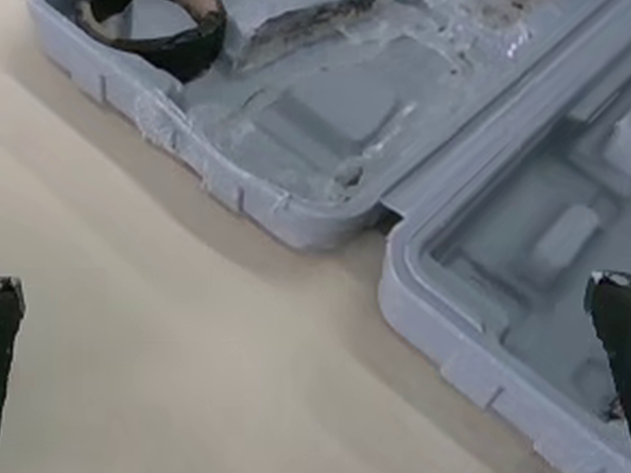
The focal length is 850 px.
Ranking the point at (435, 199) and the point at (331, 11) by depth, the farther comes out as the point at (331, 11).
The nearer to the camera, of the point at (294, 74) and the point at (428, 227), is the point at (428, 227).
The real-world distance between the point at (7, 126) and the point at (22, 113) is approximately 0.6 cm.
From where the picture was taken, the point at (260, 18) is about 25.4 cm away.
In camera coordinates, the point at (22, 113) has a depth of 23.8 cm.
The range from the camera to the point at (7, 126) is 23.5 cm.
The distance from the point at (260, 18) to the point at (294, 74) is 2.0 cm.
